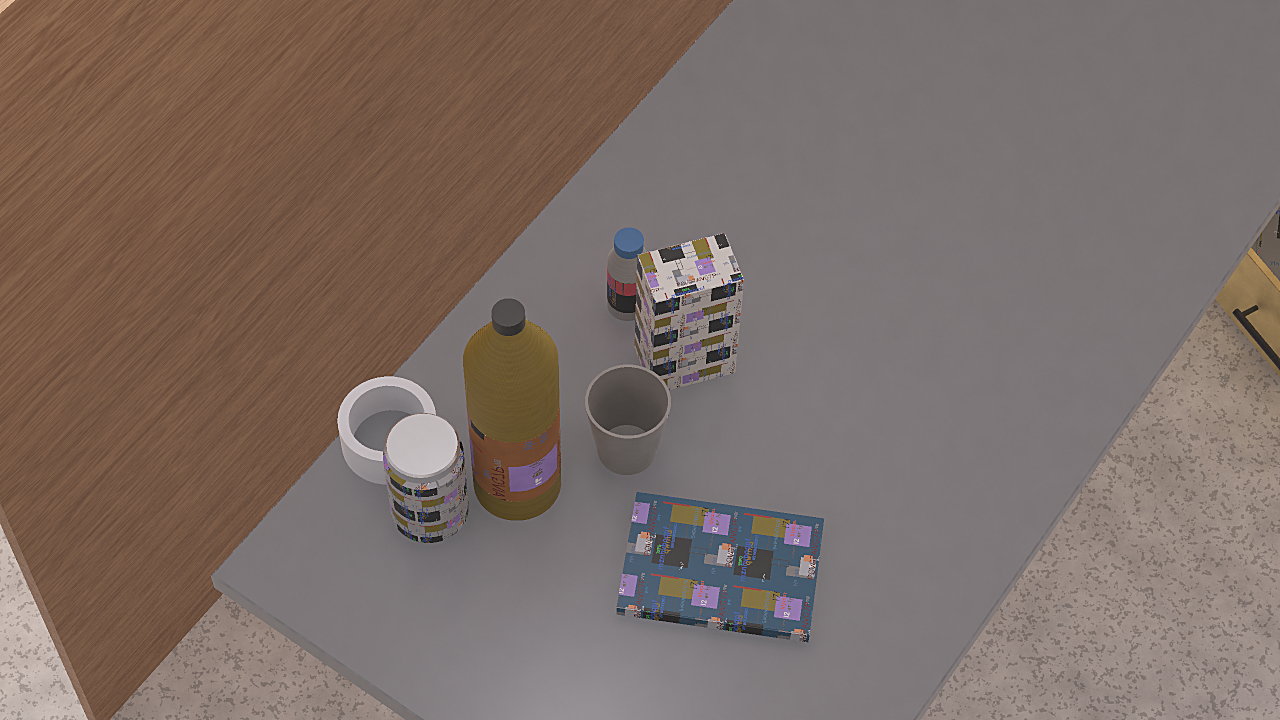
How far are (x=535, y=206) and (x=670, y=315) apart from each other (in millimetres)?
1140

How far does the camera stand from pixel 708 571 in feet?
7.60

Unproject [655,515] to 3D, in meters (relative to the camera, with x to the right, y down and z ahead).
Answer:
(0.015, 0.153, 2.349)

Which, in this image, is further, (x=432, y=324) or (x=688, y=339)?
(x=432, y=324)

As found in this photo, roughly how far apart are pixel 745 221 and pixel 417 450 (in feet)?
1.66

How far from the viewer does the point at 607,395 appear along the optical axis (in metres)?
2.37

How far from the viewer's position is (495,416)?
219.4 centimetres

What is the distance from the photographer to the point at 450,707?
2255mm

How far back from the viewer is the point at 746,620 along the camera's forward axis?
2290 mm

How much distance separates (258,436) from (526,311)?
678 millimetres

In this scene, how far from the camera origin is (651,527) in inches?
92.21

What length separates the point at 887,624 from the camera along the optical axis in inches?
90.88

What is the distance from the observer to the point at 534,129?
10.778 feet

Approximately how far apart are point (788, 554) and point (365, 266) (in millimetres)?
929

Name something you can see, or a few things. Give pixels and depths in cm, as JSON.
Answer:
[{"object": "jar", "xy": [426, 478], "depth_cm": 223.7}, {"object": "bottle", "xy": [623, 273], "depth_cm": 241.7}]

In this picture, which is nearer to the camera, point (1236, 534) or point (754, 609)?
point (754, 609)

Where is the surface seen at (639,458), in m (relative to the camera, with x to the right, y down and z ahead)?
(0.000, 0.097, 2.356)

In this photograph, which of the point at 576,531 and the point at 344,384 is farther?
the point at 344,384
